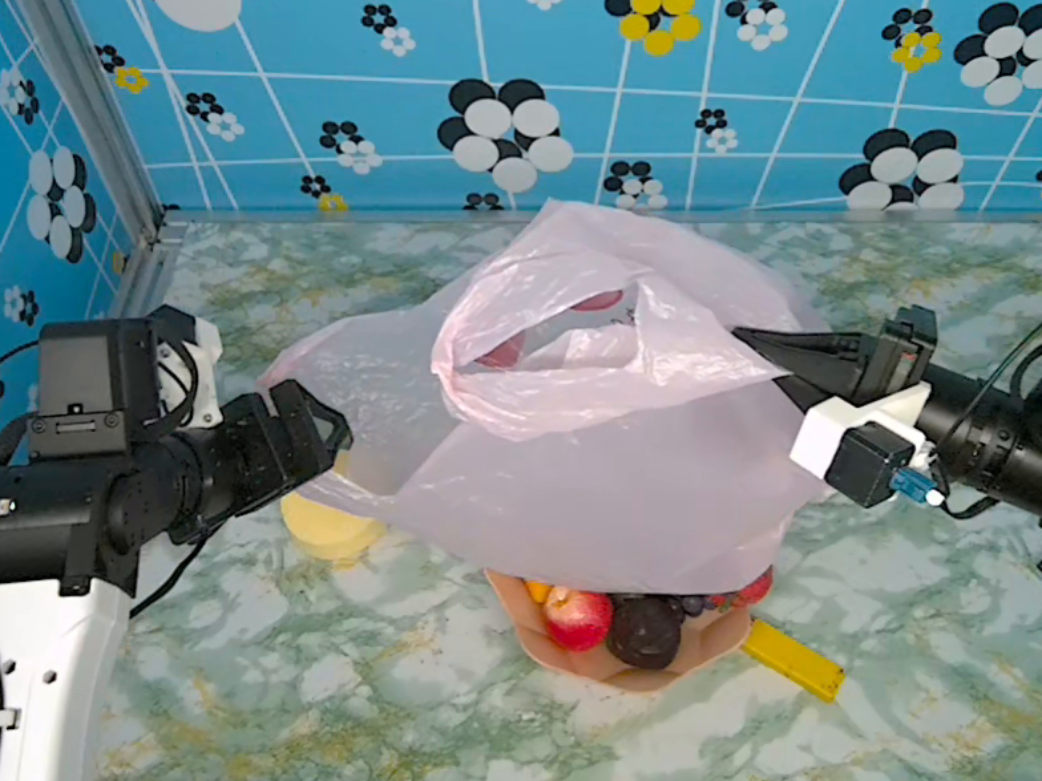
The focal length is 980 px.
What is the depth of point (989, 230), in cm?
122.2
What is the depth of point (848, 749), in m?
0.84
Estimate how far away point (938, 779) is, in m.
0.81
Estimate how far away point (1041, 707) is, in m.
0.85
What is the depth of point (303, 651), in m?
0.89
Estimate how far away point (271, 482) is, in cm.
61.4
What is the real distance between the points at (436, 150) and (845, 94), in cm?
49.1
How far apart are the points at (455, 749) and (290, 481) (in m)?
0.36
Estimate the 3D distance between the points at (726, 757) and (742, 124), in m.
0.70
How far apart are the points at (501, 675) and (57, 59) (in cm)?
78.4
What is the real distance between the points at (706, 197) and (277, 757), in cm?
80.1
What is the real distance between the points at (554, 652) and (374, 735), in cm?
17.1
